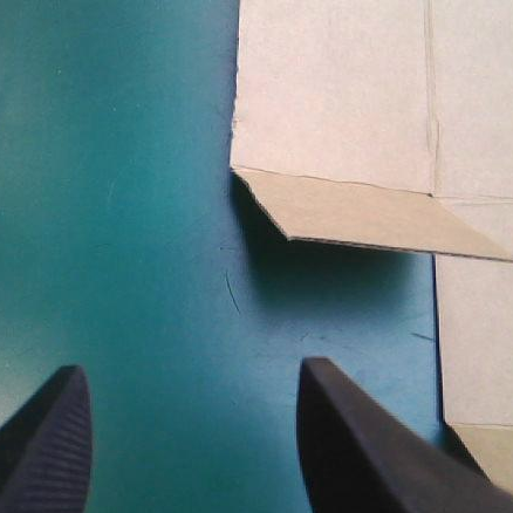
Q1. Left or right of the gripper: the teal-green cover at (x=28, y=177)?
A1. left

Q2. After a 8 cm push forward along its pointing axis, is the end effector still shy of the teal-green cover at (x=28, y=177)?
A2. yep

